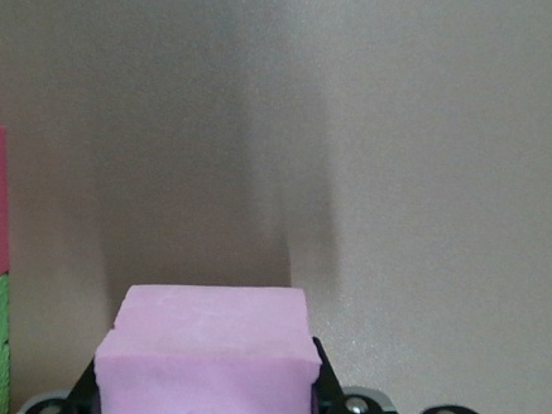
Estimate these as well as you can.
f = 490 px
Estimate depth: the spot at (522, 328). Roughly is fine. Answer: About 0.20 m
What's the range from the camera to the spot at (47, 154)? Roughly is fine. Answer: About 0.19 m
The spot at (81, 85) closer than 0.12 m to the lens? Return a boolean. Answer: False
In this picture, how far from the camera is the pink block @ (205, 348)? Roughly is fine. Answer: About 0.13 m
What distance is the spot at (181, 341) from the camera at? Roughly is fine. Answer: About 0.13 m
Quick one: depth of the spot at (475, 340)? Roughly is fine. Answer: About 0.20 m
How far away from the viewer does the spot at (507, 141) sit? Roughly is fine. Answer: About 0.20 m
